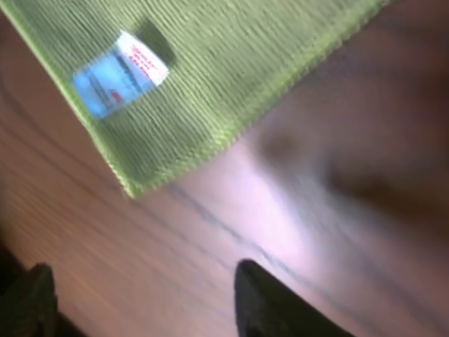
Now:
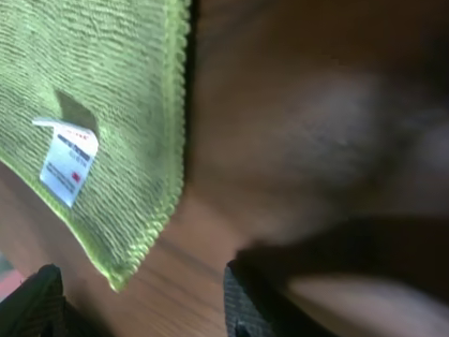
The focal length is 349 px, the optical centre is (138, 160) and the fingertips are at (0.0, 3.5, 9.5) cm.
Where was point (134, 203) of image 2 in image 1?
[173, 140]
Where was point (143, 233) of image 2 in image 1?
[175, 162]
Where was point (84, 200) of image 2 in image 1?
[117, 118]
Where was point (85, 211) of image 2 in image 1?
[114, 127]
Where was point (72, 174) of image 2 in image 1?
[113, 93]
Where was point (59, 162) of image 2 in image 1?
[104, 78]
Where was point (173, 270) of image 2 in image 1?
[154, 200]
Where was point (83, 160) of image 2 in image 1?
[132, 89]
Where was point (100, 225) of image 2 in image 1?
[128, 143]
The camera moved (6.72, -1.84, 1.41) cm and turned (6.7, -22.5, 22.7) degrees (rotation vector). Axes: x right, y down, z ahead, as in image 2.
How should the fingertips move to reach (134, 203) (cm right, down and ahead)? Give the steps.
Match in image 1: (173, 140)
Lens distortion: small
With the camera's turn undone = (173, 140) rotated by (-6.7, 22.5, -22.7) degrees = (317, 138)
Shift in x = 317 - 134 = 183 px
Pixels from centre = 317 - 138 = 179 px
Depth = (focal length * move right - pixels from centre * move ahead) / shift = (349 * 6.72 - 179 * 1.41) / 183 = (2345.28 - 252.39) / 183 = 2092.89 / 183 = 11.4 cm
Right of the camera = (x - centre x) * depth / focal length = (134 - 138) * 11.4 / 349 = -0.1 cm
Down from the camera = (y - centre y) * depth / focal length = (203 - 160) * 11.4 / 349 = 1.4 cm
Offset = (right, down, depth) - fingertips = (-0.1, 1.4, 11.4) - (0.0, 3.5, 9.5) = (-0.1, -2.1, 1.9) cm
Between the fingers? no
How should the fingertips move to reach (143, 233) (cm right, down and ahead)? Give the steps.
Match in image 1: (175, 162)
Lens distortion: small
With the camera's turn undone = (175, 162) rotated by (-6.7, 22.5, -22.7) degrees = (331, 159)
Shift in x = 331 - 143 = 188 px
Pixels from centre = 331 - 138 = 193 px
Depth = (focal length * move right - pixels from centre * move ahead) / shift = (349 * 6.72 - 193 * 1.41) / 188 = (2345.28 - 272.13) / 188 = 2073.15 / 188 = 11.0 cm
Right of the camera = (x - centre x) * depth / focal length = (143 - 138) * 11.0 / 349 = 0.2 cm
Down from the camera = (y - centre y) * depth / focal length = (233 - 160) * 11.0 / 349 = 2.3 cm
Offset = (right, down, depth) - fingertips = (0.2, 2.3, 11.0) - (0.0, 3.5, 9.5) = (0.2, -1.2, 1.5) cm
Between the fingers? no
